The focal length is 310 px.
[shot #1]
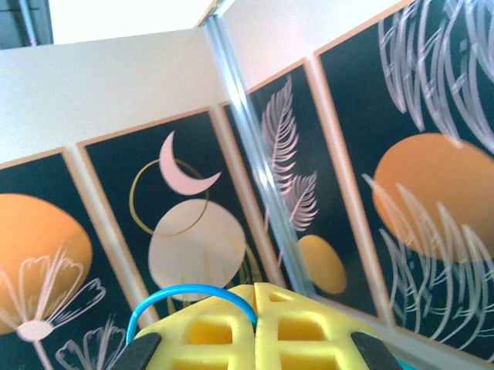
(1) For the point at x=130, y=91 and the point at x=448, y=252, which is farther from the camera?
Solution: The point at x=130, y=91.
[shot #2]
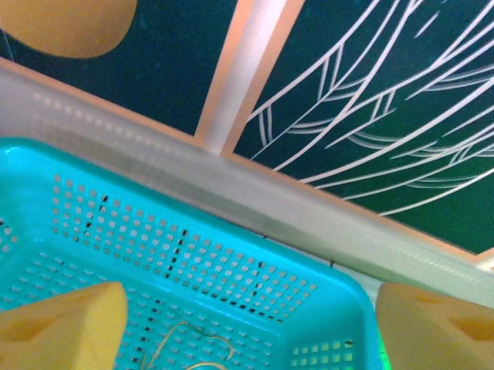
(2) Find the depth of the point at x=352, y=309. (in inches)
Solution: ~10.5 inches.
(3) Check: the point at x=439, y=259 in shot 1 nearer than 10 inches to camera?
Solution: No.
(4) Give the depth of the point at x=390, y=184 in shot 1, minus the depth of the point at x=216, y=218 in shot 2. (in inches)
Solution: 11.6 inches.
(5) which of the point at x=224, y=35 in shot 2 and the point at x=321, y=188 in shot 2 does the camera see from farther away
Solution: The point at x=321, y=188 in shot 2.
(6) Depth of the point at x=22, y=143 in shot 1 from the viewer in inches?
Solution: ~23.0 inches.
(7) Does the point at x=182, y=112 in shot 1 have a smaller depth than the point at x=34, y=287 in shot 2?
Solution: No.
